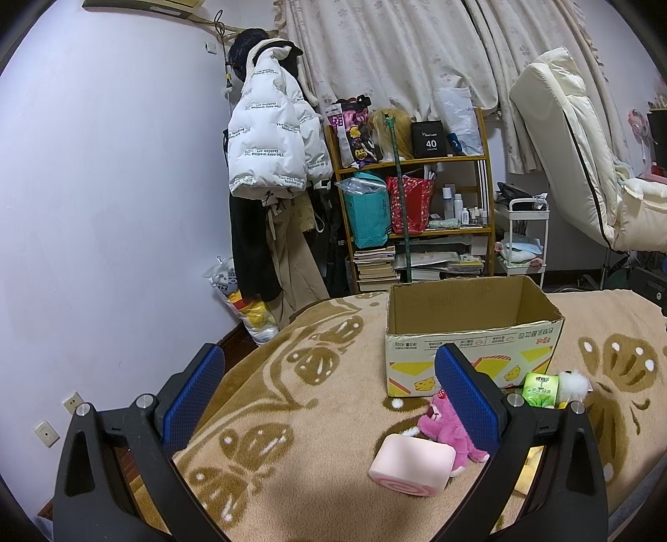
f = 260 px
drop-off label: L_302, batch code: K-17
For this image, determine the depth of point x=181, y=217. 100.7 centimetres
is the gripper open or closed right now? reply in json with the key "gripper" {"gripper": "open"}
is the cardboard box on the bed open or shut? the cardboard box is open at the top.
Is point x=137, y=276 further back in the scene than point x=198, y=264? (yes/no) no
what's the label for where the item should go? L_302
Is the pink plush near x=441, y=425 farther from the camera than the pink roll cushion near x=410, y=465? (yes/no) yes
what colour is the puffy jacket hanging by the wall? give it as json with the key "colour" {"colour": "white"}
